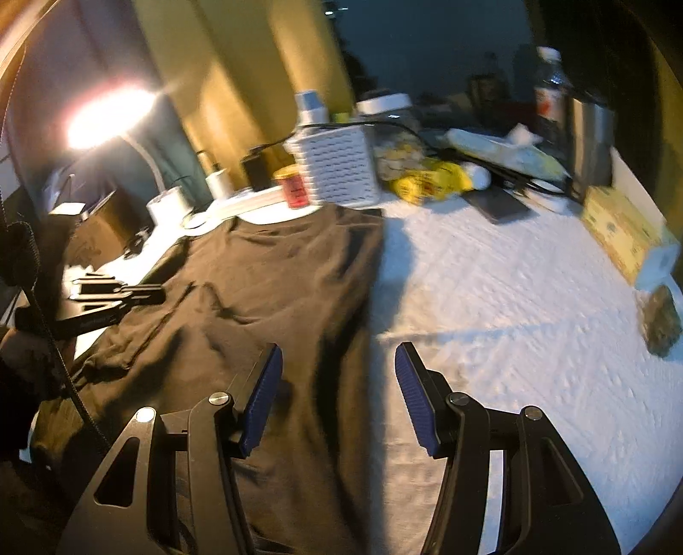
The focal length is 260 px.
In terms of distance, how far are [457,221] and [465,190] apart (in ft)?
0.199

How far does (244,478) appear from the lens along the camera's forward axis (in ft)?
0.415

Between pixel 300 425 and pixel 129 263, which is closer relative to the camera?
pixel 300 425

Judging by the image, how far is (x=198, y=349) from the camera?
0.729 ft

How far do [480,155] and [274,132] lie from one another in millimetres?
339

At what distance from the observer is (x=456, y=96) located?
502 millimetres

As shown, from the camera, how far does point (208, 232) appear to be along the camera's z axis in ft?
1.351

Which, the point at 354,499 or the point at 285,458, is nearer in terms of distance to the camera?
the point at 354,499

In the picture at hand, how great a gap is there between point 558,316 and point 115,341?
483 mm

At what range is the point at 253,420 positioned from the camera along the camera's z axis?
0.235 ft

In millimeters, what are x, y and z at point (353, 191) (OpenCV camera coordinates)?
(20, -118, 345)

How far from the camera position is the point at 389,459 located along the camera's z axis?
0.414ft

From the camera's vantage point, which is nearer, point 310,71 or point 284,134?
point 310,71

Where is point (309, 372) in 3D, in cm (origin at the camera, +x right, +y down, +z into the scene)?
(-2.1, 6.6, 17.6)

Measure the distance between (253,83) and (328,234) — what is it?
31.0cm

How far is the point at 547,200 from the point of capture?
24.1 centimetres

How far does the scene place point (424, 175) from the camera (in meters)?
0.300

